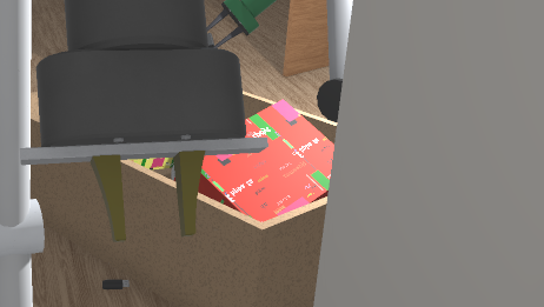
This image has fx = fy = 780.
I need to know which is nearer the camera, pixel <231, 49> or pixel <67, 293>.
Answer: pixel <67, 293>
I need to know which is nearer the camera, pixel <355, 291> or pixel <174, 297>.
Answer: pixel <355, 291>
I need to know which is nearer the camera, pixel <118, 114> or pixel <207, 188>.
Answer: pixel <118, 114>
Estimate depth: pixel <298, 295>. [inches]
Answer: 39.4 inches
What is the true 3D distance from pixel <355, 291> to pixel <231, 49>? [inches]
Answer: 65.8 inches
